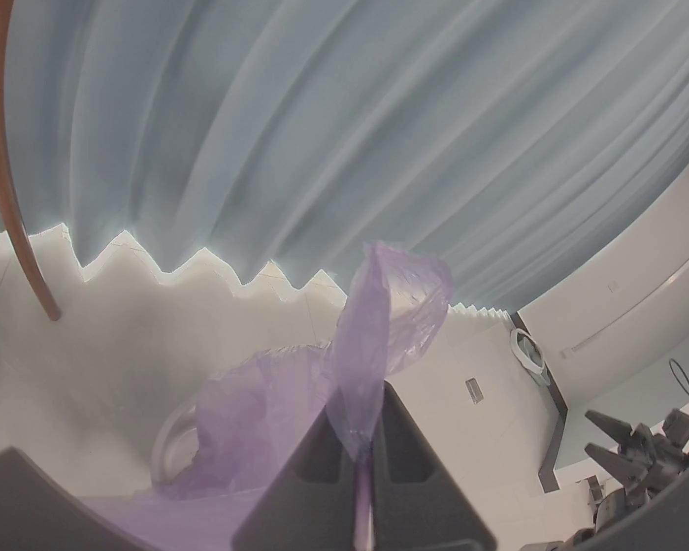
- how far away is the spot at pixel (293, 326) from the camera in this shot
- Roughly 71.7 cm.
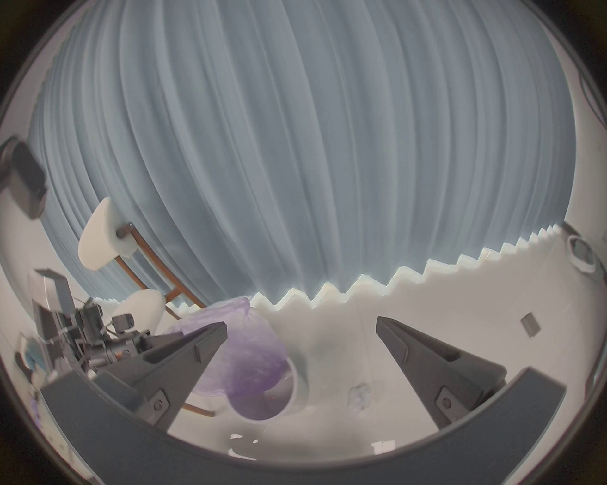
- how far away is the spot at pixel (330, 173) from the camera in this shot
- Roughly 45.4 cm.
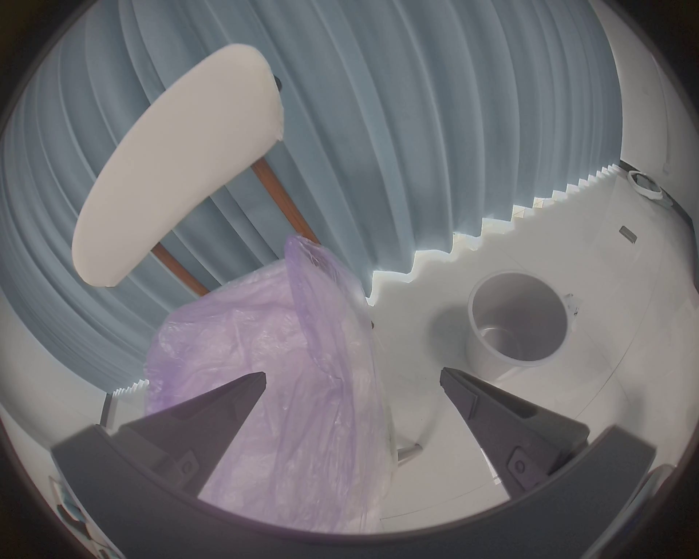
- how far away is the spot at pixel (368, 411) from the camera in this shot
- Roughly 13.5 cm.
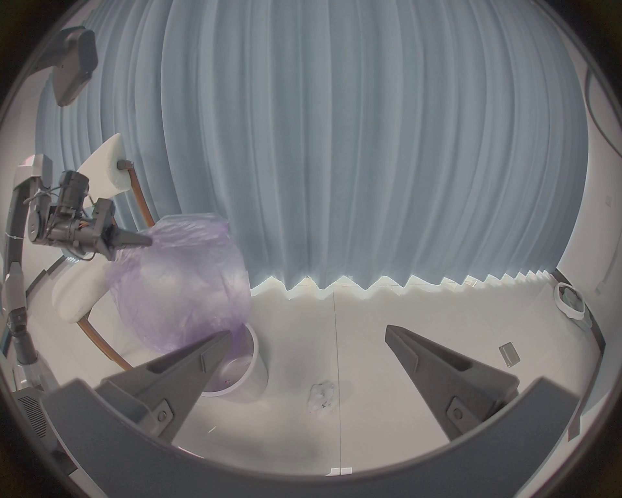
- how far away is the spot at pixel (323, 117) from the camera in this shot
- Roughly 41.4 cm.
